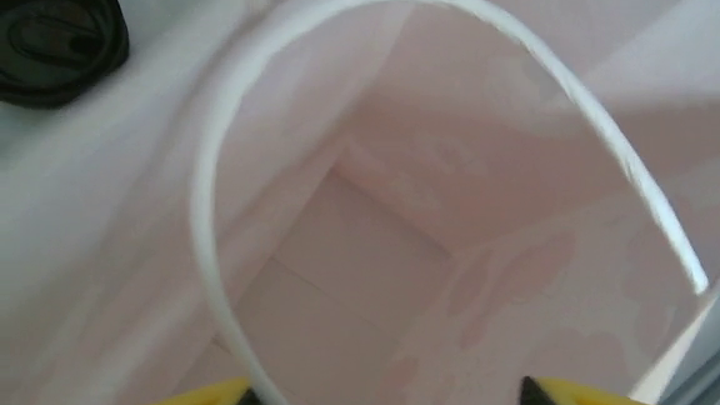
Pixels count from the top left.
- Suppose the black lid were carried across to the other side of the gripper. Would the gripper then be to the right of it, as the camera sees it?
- no
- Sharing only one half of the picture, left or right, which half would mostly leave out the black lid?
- right
